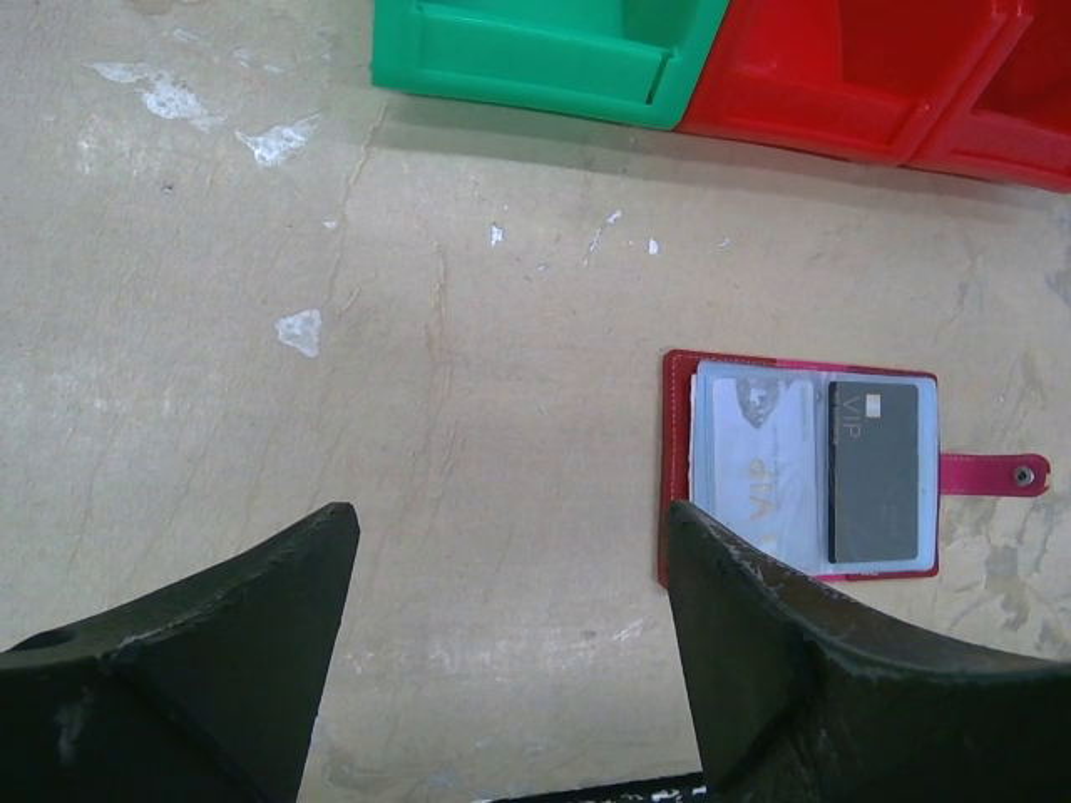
Moving the card holder at (815, 459) the least distance sideways to touch a side border, which border, right or left, would it touch?
A. left
B. right
-> B
Taking x to grow rightward, would the offset dx = x_centre - x_object for the card holder at (815, 459) be negative or positive?
A. negative
B. positive
-> A
